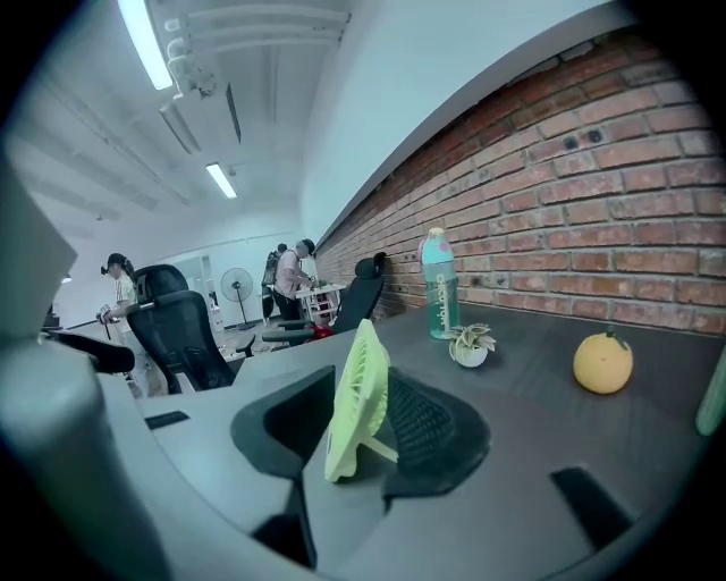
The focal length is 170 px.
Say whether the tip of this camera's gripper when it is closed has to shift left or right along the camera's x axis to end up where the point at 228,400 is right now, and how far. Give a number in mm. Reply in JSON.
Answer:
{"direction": "left", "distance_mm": 276}

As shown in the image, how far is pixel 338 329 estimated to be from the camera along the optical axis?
1.170m

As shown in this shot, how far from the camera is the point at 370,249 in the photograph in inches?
52.51

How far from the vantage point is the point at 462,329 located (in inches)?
11.44

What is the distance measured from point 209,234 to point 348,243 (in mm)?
4067

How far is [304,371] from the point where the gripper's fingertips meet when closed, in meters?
0.332

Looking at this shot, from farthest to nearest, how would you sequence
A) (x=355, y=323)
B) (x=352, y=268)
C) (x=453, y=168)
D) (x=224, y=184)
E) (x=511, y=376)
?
1. (x=224, y=184)
2. (x=352, y=268)
3. (x=355, y=323)
4. (x=453, y=168)
5. (x=511, y=376)

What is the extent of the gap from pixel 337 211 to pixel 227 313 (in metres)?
4.129

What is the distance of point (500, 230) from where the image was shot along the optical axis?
1.470 ft

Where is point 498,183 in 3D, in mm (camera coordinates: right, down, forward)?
(433, -320, 407)

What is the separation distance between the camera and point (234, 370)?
854mm

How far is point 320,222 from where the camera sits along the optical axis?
2.156 meters

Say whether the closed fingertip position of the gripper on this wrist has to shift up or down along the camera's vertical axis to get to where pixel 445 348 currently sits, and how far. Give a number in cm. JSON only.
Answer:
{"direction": "down", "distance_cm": 9.5}

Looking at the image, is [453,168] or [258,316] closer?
[453,168]

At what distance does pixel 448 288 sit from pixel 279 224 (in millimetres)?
4503

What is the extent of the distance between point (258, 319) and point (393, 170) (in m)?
4.467

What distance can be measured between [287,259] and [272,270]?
0.916 ft

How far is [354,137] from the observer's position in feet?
2.902

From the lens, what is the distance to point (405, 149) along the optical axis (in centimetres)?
61.0

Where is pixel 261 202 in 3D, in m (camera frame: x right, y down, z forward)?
(-2.498, -2.070, 3.733)

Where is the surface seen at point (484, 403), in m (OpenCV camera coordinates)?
(0.180, 0.172, 0.187)

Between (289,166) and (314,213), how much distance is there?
1.542 meters

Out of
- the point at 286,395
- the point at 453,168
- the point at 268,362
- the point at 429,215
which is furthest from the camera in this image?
the point at 429,215

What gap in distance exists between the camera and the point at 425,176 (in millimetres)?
670

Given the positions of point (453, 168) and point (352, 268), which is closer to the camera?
point (453, 168)

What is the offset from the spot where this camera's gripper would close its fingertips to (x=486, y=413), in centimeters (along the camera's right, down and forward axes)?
(17.8, 12.3, 6.4)
